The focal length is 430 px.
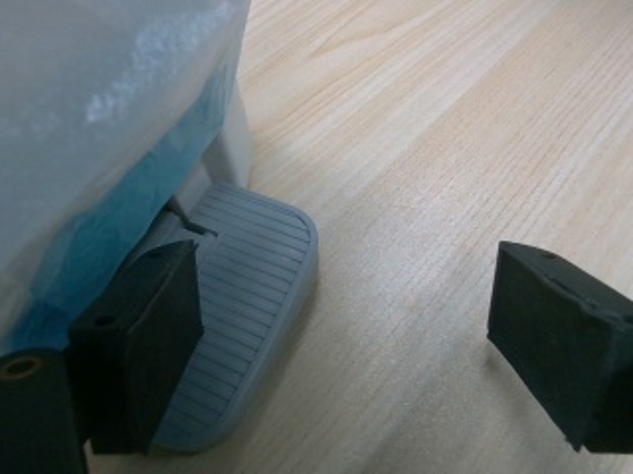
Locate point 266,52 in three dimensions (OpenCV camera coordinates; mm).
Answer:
(-24, -87, 200)

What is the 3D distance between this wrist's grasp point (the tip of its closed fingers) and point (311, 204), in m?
0.038

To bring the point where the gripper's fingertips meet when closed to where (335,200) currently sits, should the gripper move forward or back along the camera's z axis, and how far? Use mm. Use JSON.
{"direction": "forward", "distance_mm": 31}

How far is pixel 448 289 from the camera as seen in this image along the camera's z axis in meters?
0.122

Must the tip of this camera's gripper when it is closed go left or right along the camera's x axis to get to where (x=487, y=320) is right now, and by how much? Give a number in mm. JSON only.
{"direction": "right", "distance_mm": 37}

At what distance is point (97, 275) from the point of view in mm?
79

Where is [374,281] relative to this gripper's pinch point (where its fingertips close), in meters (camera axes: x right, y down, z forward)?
(0.008, 0.005, 0.012)

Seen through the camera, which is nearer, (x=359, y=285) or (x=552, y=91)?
(x=359, y=285)

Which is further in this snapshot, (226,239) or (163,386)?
(226,239)

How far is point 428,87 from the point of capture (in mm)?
173

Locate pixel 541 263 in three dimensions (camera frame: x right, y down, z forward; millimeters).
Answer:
(43, 5, 82)

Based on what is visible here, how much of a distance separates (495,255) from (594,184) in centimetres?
4.4

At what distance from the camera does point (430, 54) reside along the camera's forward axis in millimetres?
186

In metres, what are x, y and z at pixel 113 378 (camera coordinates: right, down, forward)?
(-0.030, 0.021, 0.063)

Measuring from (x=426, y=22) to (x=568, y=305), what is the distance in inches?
6.78

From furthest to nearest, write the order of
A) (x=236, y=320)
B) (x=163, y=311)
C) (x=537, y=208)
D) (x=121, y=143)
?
1. (x=537, y=208)
2. (x=236, y=320)
3. (x=163, y=311)
4. (x=121, y=143)

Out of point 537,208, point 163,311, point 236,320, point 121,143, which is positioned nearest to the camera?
point 121,143

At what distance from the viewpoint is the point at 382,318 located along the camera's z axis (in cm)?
11.9

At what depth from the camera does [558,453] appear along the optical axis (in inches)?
3.79

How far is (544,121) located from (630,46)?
0.202 ft

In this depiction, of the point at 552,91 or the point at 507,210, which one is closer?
the point at 507,210

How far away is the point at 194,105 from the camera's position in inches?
3.78

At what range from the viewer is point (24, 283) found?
0.066 m

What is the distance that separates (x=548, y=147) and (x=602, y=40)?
0.236 ft

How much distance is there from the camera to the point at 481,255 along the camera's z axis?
0.416 ft

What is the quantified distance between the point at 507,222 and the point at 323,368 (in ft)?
0.237

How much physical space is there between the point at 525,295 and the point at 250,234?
0.073 metres
